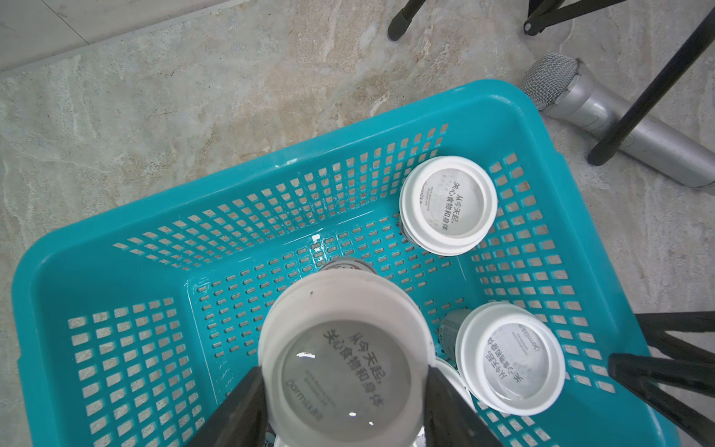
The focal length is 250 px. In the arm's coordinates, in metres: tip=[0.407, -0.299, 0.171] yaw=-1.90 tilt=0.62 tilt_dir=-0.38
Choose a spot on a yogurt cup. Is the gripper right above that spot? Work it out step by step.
Yogurt cup: at (340, 305)
Going straight down, the gripper lands at: (348, 375)
Offset right in the image ≈ -0.002 m
Offset up in the image ≈ 0.026 m
Image right, in the arm's axes = (cos(yaw), sin(yaw)) = (cos(-1.90), sin(-1.90)) = (-0.323, -0.946)
Image up, in the arm's axes = (-sin(yaw), cos(yaw)) = (0.946, -0.323)
Move = offset right × image right + offset up × image up = -0.002 × (-0.323, -0.946) + 0.026 × (0.946, -0.323) = (0.025, -0.007) m
Goal = tip + move = (0.407, -0.299) + (0.025, -0.007) = (0.432, -0.306) m
Length of the move = √(0.025² + (-0.007)²) = 0.026 m
Lined up (within 0.02 m)? 0.026 ≥ 0.02, so no
